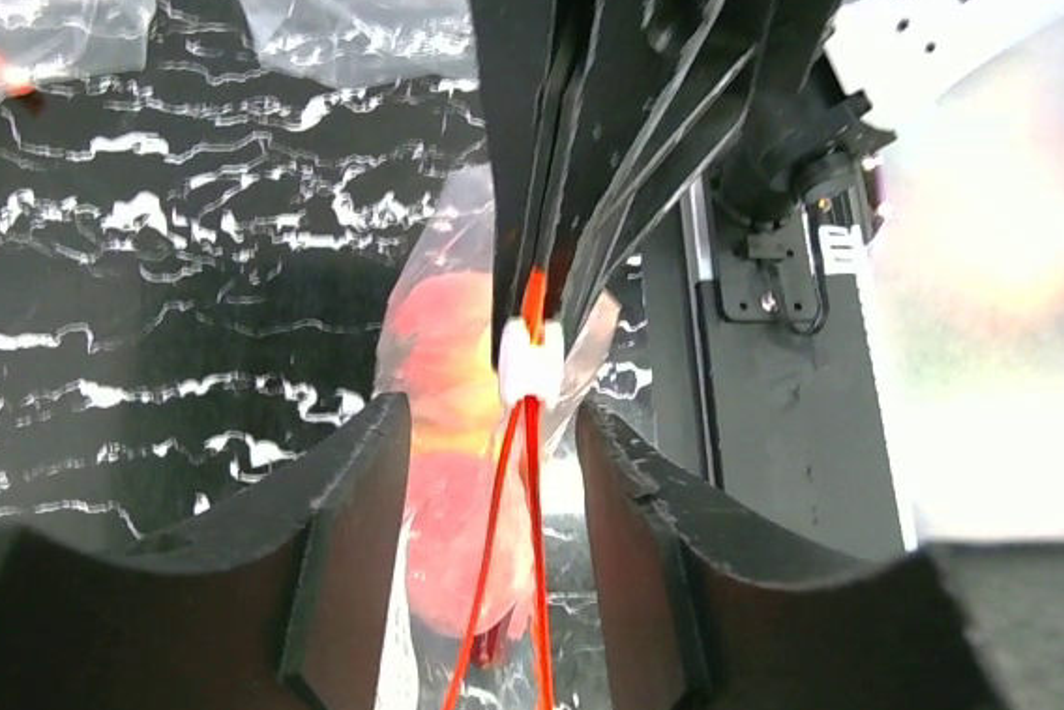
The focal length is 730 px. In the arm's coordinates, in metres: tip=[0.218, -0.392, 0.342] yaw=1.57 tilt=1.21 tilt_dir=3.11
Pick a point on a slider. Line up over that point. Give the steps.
Slider: at (532, 360)
Going straight down, the gripper lands at: (493, 420)
Offset right in the image: about 0.006 m
Offset up in the image: about 0.007 m
Image right, in the arm's axes = (cos(yaw), sin(yaw)) = (cos(1.57), sin(1.57)) = (0.001, 1.000)
Image up, in the arm's axes = (-sin(yaw), cos(yaw)) = (-1.000, 0.001)
Move = offset right * image right + offset up * image up = 0.006 * (0.001, 1.000) + 0.007 * (-1.000, 0.001) = (-0.007, 0.006) m
Target = tip + move = (0.218, -0.392) + (-0.007, 0.006) = (0.211, -0.386) m
Distance to move = sqrt((-0.007)^2 + 0.006^2) = 0.009 m
Lined up to begin with (within 0.02 m)? 0.009 < 0.02, so yes
